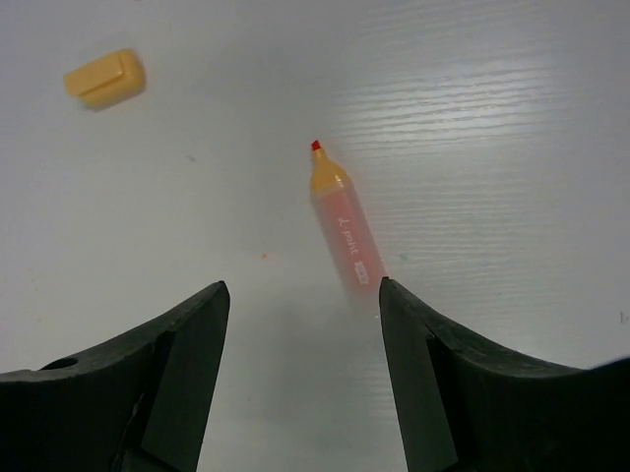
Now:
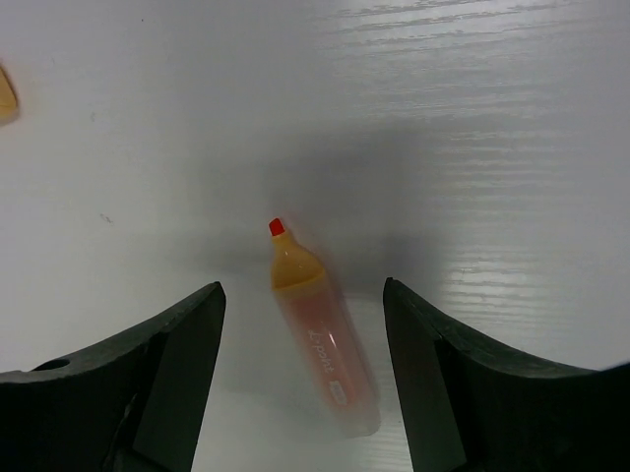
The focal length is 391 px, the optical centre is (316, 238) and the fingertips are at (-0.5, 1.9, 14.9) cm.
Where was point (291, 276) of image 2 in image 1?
[324, 180]
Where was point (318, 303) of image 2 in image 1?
[345, 200]
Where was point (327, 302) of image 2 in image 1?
[352, 201]
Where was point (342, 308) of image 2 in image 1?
[363, 209]
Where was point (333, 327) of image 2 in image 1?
[357, 220]
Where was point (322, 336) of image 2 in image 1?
[349, 223]
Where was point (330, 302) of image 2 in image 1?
[354, 201]
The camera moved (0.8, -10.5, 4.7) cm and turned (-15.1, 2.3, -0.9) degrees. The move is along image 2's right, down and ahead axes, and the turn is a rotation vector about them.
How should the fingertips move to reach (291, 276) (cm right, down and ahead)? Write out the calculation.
Same point in image 1: (324, 180)
Lens distortion: small
Corrected for the turn = (324, 180) rotated by (15.1, -2.3, 0.9) degrees = (310, 68)
Parallax in y = 68 - 276 = -208 px
Pixels from centre = 68 - 238 = -170 px
Depth = (focal length × move down - pixels from centre × move ahead) / parallax = (391 × (-10.5) - (-170) × 4.7) / (-208) = (-4105.5 - (-799)) / (-208) = -3306.5 / (-208) = 15.9 cm
Right of the camera = (x - centre x) × depth / focal length = (291 - 316) × 15.9 / 391 = -1.0 cm
Down from the camera = (y - centre y) × depth / focal length = (276 - 238) × 15.9 / 391 = 1.5 cm
Offset = (right, down, depth) - fingertips = (-1.0, 1.5, 15.9) - (-0.5, 1.9, 14.9) = (-0.5, -0.4, 1.0) cm
Between the fingers? maybe
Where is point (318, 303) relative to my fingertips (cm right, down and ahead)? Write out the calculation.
Same point in image 1: (345, 200)
Lens distortion: small
Corrected for the turn = (345, 200) rotated by (15.1, -2.3, 0.9) degrees = (332, 91)
Parallax in y = 91 - 303 = -212 px
Pixels from centre = 91 - 238 = -147 px
Depth = (focal length × move down - pixels from centre × move ahead) / parallax = (391 × (-10.5) - (-147) × 4.7) / (-212) = (-4105.5 - (-690.9)) / (-212) = -3414.6 / (-212) = 16.1 cm
Right of the camera = (x - centre x) × depth / focal length = (318 - 316) × 16.1 / 391 = 0.1 cm
Down from the camera = (y - centre y) × depth / focal length = (303 - 238) × 16.1 / 391 = 2.7 cm
Offset = (right, down, depth) - fingertips = (0.1, 2.7, 16.1) - (-0.5, 1.9, 14.9) = (0.6, 0.8, 1.2) cm
Between the fingers? maybe
